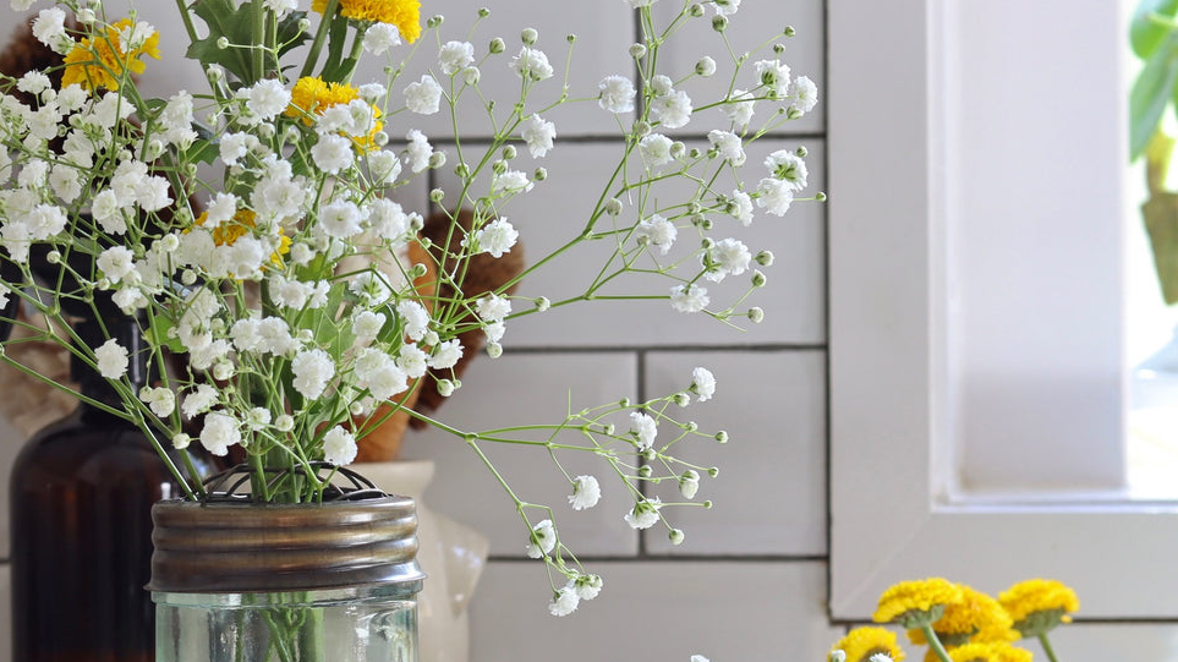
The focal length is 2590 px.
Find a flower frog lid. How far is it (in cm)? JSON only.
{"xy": [285, 542], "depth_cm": 67.3}
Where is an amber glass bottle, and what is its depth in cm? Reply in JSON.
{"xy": [81, 611], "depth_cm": 93.5}
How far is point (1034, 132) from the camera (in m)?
1.077
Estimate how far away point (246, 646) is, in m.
0.684
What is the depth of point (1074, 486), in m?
1.076
